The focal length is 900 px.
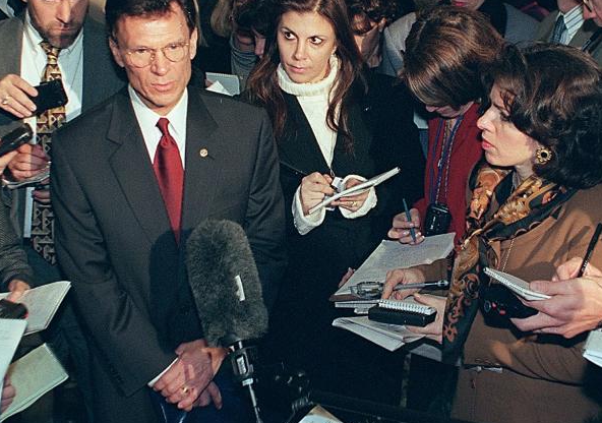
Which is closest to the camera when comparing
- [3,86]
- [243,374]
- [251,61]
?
[243,374]

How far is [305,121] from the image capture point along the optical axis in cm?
308

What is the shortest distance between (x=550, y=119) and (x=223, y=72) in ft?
8.80

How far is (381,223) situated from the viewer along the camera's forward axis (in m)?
3.16

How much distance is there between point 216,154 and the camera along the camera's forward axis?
8.47 feet

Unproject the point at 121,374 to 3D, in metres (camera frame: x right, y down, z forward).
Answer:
(-0.50, 0.46, 2.51)

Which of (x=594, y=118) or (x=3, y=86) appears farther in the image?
(x=3, y=86)

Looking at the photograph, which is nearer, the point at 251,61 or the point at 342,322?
the point at 342,322

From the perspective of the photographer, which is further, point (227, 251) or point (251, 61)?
point (251, 61)

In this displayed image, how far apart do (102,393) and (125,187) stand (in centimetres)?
61

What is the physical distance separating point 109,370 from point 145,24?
99cm

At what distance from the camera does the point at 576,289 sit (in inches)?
81.9

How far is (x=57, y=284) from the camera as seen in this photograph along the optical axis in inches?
103

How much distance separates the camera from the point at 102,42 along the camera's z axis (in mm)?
3254

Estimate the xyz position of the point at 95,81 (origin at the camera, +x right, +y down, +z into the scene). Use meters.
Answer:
(-0.75, -0.47, 3.20)

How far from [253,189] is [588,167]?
3.11 ft

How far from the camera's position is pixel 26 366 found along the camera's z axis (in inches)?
95.6

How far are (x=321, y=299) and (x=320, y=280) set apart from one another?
0.21ft

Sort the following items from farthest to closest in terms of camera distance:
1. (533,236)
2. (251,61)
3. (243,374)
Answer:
(251,61) → (533,236) → (243,374)

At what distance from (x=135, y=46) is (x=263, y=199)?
59cm

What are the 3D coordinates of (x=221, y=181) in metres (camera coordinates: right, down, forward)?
(-0.23, -0.09, 2.58)

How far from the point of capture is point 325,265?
10.0 ft

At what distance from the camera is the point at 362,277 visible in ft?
8.77
